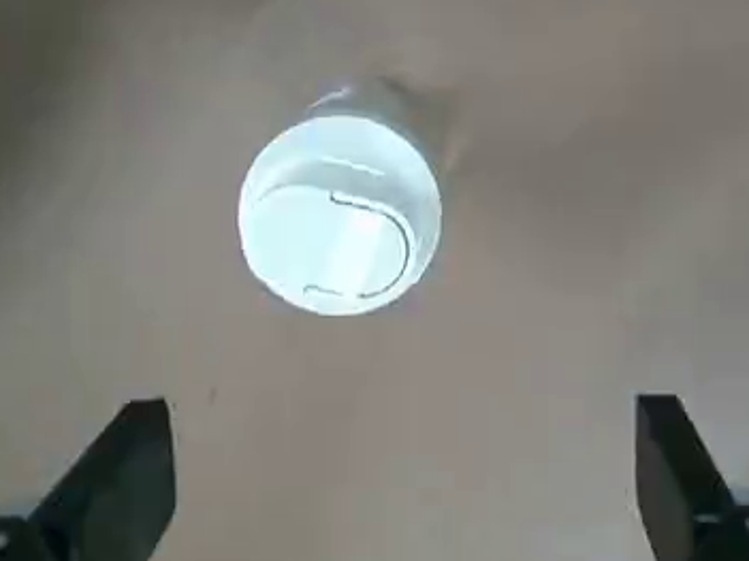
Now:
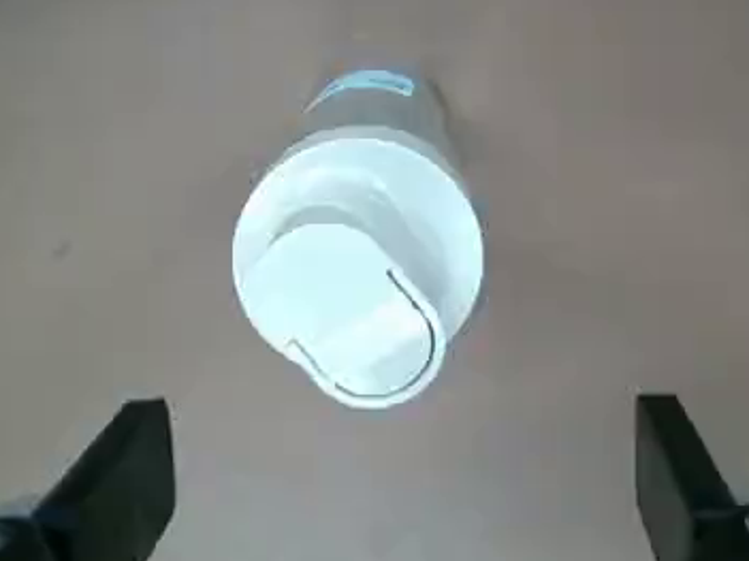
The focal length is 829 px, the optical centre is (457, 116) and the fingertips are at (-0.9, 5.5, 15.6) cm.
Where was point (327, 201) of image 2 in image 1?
[280, 182]
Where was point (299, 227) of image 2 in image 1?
[265, 197]
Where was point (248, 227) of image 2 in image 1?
[242, 217]
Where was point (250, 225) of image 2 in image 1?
[243, 215]
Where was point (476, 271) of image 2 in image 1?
[431, 173]
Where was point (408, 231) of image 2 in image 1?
[354, 170]
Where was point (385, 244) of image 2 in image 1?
[329, 183]
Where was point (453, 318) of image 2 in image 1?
[416, 208]
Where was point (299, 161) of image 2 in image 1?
[259, 164]
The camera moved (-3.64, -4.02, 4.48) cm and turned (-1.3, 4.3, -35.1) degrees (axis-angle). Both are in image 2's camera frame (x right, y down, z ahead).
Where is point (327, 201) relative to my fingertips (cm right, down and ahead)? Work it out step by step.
In image 1: (280, 182)
Lens distortion: small
With the camera's turn undone = (280, 182) rotated by (1.3, -4.3, 35.1) degrees = (217, 31)
Parallax in y = 31 − 201 = -170 px
Pixels from centre = 31 − 116 = -85 px
Depth = (focal length × move down − pixels from centre × move ahead) ÷ parallax = (829 × (-4.02) − (-85) × 4.48) ÷ (-170) = (-3332.58 − (-380.8)) ÷ (-170) = -2951.78 ÷ (-170) = 17.4 cm
Right of the camera = (x − centre x) × depth ÷ focal length = (327 − 457) × 17.4 ÷ 829 = -2.7 cm
Down from the camera = (y − centre y) × depth ÷ focal length = (201 − 116) × 17.4 ÷ 829 = 1.8 cm
From the fingertips = (right, down, depth) − fingertips = (-2.7, 1.8, 17.4) − (-0.9, 5.5, 15.6) = (-1.8, -3.7, 1.8) cm
Between the fingers? no
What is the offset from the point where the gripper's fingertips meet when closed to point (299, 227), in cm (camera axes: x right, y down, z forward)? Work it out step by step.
In image 1: (265, 197)
Lens distortion: small
With the camera's turn undone = (265, 197) rotated by (1.3, -4.3, 35.1) degrees = (196, 34)
Parallax in y = 34 − 227 = -193 px
Pixels from centre = 34 − 116 = -82 px
Depth = (focal length × move down − pixels from centre × move ahead) ÷ parallax = (829 × (-4.02) − (-82) × 4.48) ÷ (-193) = (-3332.58 − (-367.36)) ÷ (-193) = -2965.22 ÷ (-193) = 15.4 cm
Right of the camera = (x − centre x) × depth ÷ focal length = (299 − 457) × 15.4 ÷ 829 = -2.9 cm
Down from the camera = (y − centre y) × depth ÷ focal length = (227 − 116) × 15.4 ÷ 829 = 2.1 cm
From the fingertips = (right, down, depth) − fingertips = (-2.9, 2.1, 15.4) − (-0.9, 5.5, 15.6) = (-2.0, -3.4, -0.2) cm
Between the fingers? no
